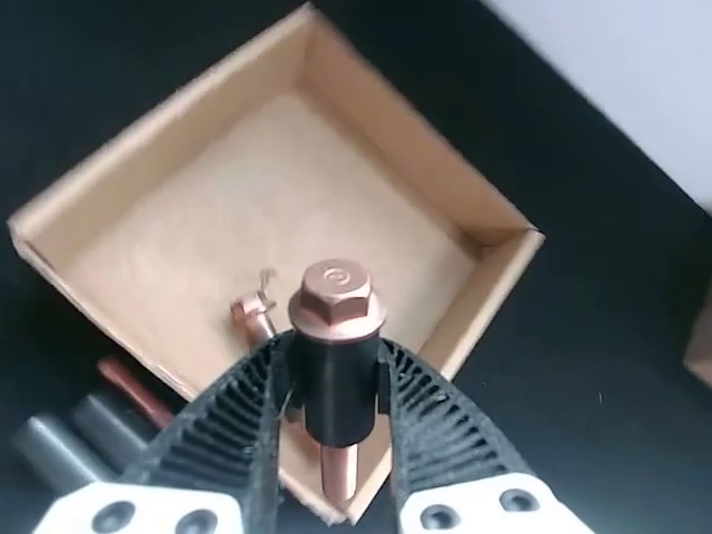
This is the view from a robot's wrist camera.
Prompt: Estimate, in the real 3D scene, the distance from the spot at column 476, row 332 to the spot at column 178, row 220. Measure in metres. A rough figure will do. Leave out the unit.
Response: 0.14

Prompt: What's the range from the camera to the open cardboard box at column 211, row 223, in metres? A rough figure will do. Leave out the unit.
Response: 0.24

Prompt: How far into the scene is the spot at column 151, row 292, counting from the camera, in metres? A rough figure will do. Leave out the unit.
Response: 0.22

